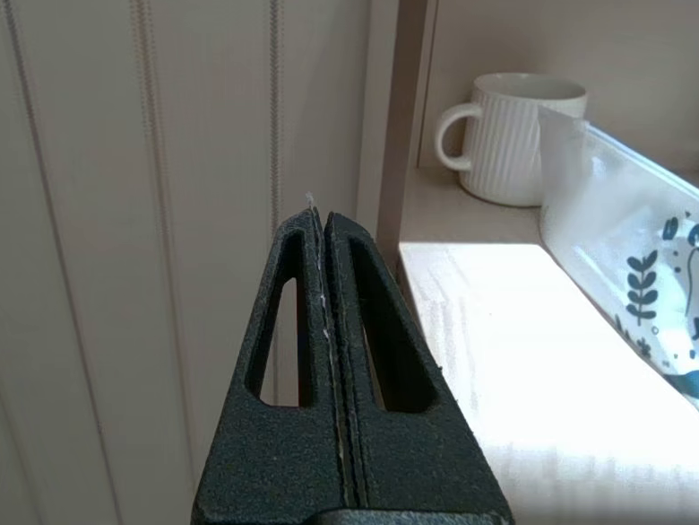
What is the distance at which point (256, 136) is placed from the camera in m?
0.436

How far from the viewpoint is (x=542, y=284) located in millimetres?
393

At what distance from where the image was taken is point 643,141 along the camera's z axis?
60.4 centimetres

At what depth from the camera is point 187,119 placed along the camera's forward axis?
0.408m

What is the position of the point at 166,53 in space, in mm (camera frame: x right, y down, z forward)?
(-122, -139, 373)

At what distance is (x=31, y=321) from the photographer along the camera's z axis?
1.643ft

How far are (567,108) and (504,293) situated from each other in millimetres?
185

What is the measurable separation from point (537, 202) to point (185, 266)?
31.2 cm

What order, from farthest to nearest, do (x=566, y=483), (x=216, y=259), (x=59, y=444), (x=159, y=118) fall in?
1. (x=59, y=444)
2. (x=216, y=259)
3. (x=159, y=118)
4. (x=566, y=483)

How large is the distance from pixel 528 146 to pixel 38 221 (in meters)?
0.402

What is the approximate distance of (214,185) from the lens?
0.453 meters

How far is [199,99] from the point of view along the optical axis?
400 millimetres

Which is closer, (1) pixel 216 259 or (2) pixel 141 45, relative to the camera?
(2) pixel 141 45

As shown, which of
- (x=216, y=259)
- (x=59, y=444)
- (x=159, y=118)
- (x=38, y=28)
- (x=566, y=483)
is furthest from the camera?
(x=59, y=444)

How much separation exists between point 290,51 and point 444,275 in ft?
0.606

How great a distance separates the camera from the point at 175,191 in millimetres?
450

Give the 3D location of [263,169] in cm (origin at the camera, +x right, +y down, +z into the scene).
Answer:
(-6.7, -7.3, 45.3)

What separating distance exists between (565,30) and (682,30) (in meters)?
0.102

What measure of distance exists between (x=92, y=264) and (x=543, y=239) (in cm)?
36.3

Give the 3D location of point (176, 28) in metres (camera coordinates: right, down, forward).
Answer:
(-0.112, -0.152, 0.364)

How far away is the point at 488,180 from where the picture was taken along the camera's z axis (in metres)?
0.534

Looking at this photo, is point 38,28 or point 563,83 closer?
point 38,28

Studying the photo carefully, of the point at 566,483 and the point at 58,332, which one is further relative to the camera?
the point at 58,332
